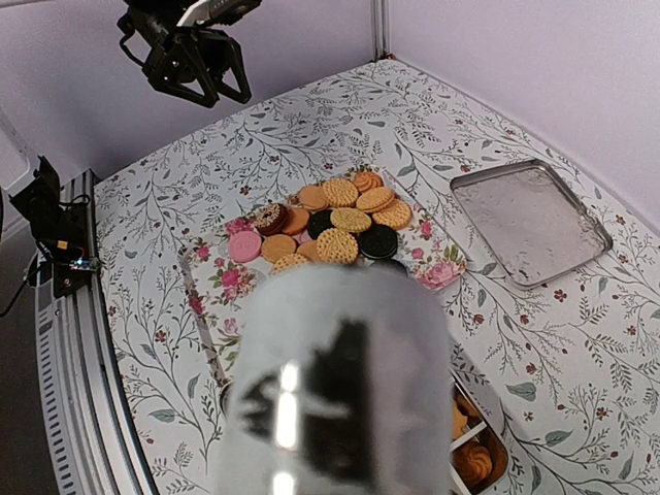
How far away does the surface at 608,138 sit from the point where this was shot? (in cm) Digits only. 40.8
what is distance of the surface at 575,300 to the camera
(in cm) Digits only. 33.4
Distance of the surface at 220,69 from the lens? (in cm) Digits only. 37.0
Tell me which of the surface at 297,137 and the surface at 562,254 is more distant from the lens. surface at 297,137
